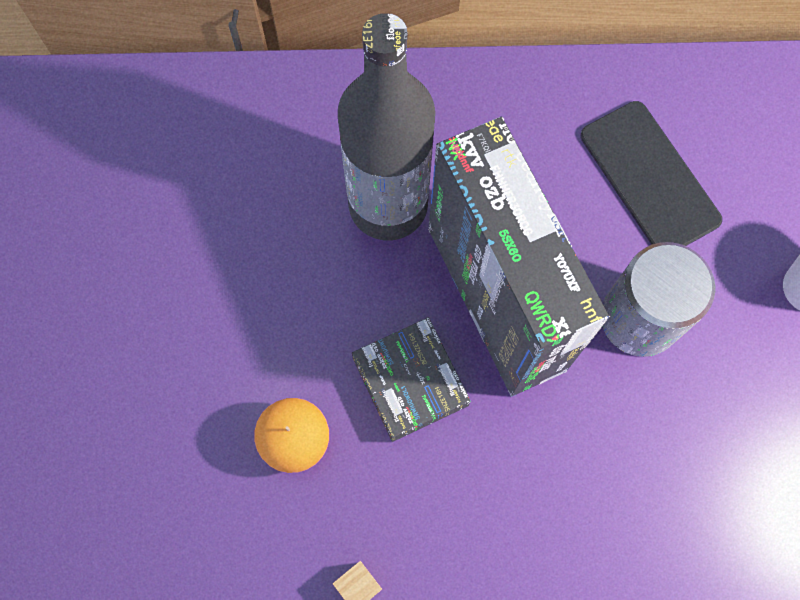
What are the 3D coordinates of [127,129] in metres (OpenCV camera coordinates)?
(-0.266, -0.166, 0.967)

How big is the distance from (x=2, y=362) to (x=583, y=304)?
52.9 cm

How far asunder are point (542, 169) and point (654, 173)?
0.348 ft

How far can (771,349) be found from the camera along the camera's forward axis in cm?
90.8

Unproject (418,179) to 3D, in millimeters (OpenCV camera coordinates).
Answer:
(15, -100, 822)

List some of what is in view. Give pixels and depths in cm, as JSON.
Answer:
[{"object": "phone", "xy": [650, 176], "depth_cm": 94.6}, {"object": "bottle", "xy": [386, 136], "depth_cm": 74.0}]

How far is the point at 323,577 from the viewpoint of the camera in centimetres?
85.0

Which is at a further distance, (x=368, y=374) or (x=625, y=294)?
(x=368, y=374)

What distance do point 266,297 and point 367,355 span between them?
116 mm

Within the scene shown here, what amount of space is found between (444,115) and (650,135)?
0.656ft

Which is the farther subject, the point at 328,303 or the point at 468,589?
the point at 328,303

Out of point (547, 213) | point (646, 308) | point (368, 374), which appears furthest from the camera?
point (368, 374)

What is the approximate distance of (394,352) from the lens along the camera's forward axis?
2.878 ft

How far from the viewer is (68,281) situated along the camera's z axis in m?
0.923

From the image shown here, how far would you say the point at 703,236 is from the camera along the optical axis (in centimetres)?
93.7

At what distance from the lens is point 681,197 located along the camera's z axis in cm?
94.0

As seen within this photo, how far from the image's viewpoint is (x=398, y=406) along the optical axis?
864 mm

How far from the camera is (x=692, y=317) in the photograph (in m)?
0.802
